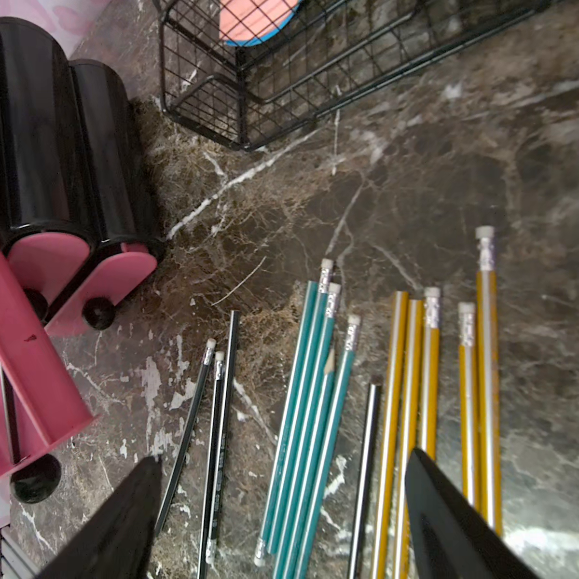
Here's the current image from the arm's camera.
what sideways move puts the gripper in line with the single black pencil seen at column 365, row 452, in centimeters? Format: JSON Positive means right.
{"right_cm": 5.2}
How far is the single black pencil seen at column 365, row 452 in front of your fingers, counting only the gripper's forward direction, in centimeters? Format: JSON
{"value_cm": 6.4}
